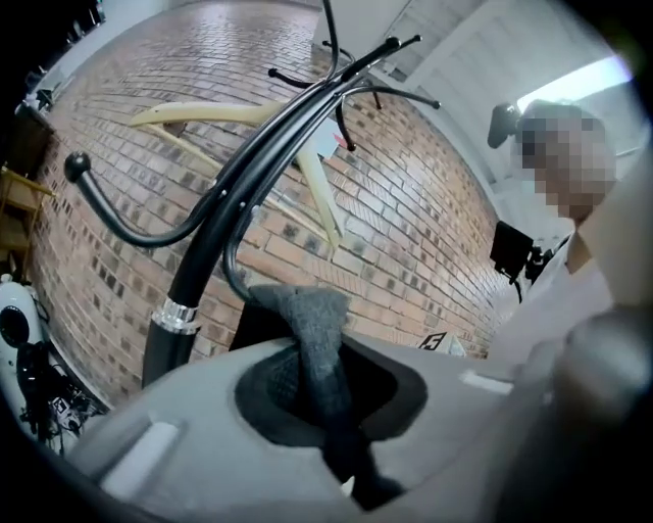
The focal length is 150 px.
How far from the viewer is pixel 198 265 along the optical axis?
0.107m

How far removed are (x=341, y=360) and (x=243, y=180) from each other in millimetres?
163

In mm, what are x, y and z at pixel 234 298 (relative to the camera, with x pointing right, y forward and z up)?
(-251, 376, -103)

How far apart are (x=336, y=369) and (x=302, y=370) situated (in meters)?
0.022

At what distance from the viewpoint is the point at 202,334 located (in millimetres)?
339

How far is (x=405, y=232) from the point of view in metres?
0.579

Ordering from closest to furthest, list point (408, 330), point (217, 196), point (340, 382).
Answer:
point (340, 382) < point (217, 196) < point (408, 330)

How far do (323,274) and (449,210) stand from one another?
812 mm

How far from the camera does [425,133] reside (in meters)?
0.716

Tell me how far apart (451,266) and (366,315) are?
580mm

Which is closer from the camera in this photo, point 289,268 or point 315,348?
point 315,348

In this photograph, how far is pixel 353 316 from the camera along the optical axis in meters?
0.487

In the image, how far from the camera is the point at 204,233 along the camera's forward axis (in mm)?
108

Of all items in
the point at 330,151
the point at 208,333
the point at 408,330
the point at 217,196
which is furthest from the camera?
the point at 408,330

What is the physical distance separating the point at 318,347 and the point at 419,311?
2.188 ft

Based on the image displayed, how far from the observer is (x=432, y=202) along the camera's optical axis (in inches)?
25.85

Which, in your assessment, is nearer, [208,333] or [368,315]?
[208,333]

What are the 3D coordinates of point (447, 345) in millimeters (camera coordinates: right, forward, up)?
(200, 196, -140)

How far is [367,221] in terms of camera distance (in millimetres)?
520

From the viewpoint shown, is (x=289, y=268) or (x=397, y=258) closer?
(x=289, y=268)

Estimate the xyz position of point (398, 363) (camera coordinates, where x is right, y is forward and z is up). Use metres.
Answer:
(0.036, 0.064, -0.051)

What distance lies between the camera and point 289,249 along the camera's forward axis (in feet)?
1.414

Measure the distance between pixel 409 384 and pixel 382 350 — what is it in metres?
0.028
